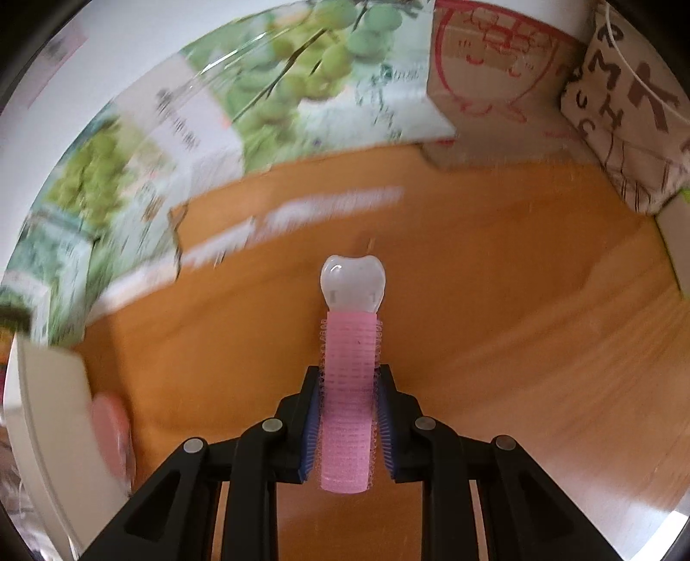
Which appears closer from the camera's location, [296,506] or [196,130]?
[296,506]

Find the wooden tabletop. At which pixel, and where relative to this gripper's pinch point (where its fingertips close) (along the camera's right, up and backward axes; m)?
(496, 302), offset (0.078, 0.038, 0.002)

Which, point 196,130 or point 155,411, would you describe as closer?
point 155,411

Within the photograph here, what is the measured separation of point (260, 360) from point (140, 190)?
0.750 ft

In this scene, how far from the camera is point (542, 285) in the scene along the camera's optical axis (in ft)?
0.41

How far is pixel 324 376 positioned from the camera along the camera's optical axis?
11.4cm

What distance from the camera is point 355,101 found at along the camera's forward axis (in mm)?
176

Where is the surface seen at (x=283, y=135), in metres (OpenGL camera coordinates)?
(-0.053, 0.136, -0.178)

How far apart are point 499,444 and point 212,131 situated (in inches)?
10.91

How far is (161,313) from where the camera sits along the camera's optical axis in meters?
0.15

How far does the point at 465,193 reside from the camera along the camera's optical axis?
14.7cm

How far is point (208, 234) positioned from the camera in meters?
0.16

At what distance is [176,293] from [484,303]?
19.2cm

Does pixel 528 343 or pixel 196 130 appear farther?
pixel 196 130

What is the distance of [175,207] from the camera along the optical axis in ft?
0.57

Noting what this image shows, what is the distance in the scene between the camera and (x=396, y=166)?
0.516 feet

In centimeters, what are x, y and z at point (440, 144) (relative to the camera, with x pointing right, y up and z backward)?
(6.6, 11.5, -15.9)

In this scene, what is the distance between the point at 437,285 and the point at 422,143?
10.9 cm
